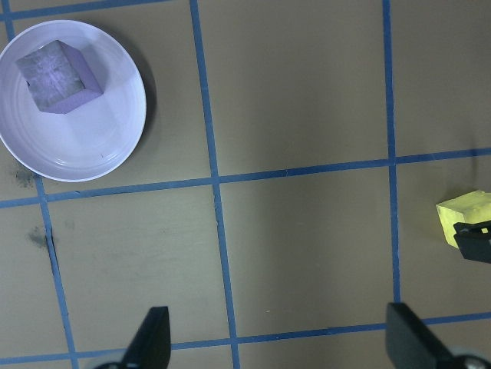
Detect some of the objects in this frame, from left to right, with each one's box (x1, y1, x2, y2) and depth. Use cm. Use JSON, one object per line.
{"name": "white plate", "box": [0, 20, 147, 181], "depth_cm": 47.7}
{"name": "purple block", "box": [16, 40, 103, 114], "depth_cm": 40.5}
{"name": "yellow block", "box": [437, 191, 491, 248], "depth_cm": 43.6}

